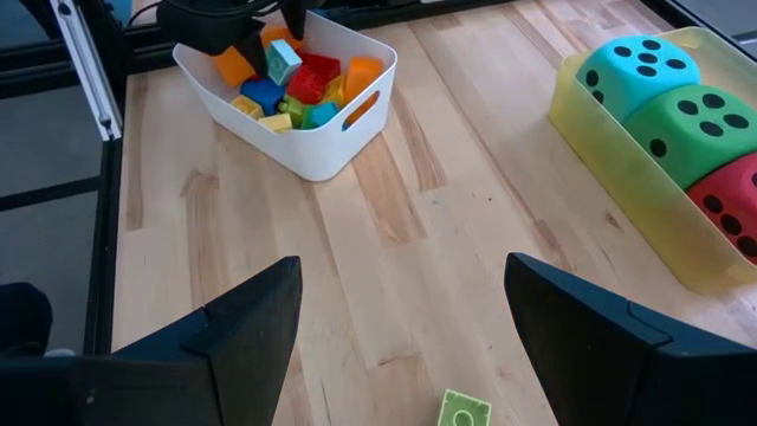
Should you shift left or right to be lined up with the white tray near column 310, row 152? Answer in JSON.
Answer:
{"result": "left"}
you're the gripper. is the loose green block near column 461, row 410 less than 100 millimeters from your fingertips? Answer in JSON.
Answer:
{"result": false}
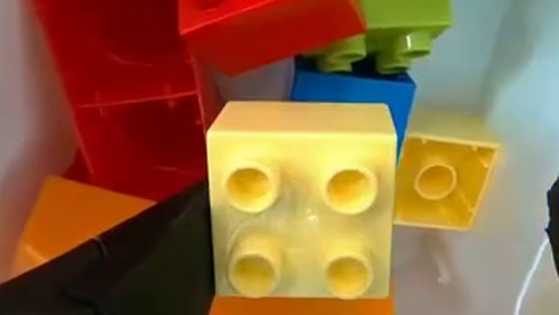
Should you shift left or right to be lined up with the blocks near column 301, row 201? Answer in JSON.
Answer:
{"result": "left"}
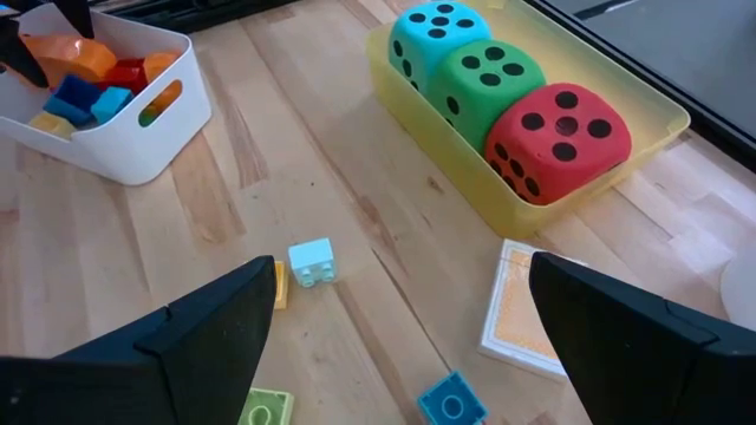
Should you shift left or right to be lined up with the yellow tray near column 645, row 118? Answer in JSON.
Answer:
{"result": "right"}
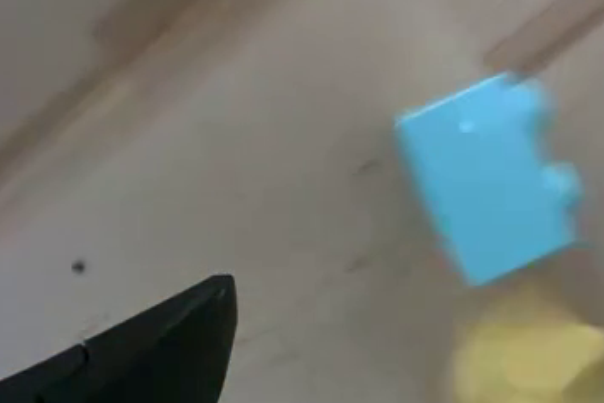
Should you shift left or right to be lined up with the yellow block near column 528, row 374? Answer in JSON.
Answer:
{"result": "right"}
